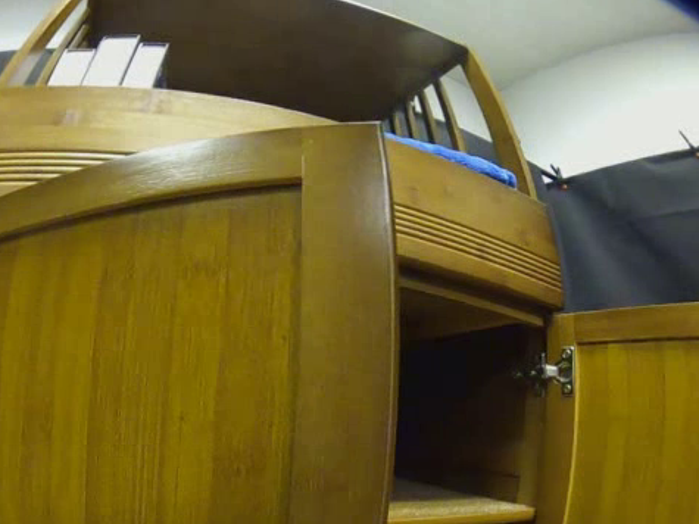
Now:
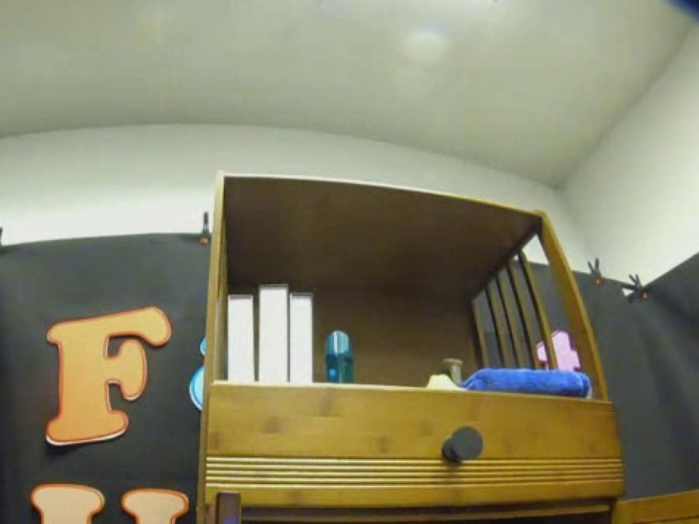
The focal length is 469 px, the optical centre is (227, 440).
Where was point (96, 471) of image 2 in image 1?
out of view
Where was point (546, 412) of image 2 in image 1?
[465, 178]
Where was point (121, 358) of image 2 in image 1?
out of view
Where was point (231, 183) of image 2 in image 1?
out of view
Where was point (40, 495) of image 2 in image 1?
out of view
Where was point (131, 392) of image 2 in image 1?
out of view
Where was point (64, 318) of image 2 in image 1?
out of view
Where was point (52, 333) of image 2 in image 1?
out of view
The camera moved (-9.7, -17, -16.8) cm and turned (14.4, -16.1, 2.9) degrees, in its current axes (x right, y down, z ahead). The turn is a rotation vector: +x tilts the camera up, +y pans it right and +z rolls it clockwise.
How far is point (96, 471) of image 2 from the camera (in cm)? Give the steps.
Match in image 1: out of view, so can't triangulate
Depth ~ 88.5 cm
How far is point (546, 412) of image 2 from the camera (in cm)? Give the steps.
Match in image 1: (465, 178)
Lens distortion: too large to triangulate
Depth ~ 49.8 cm
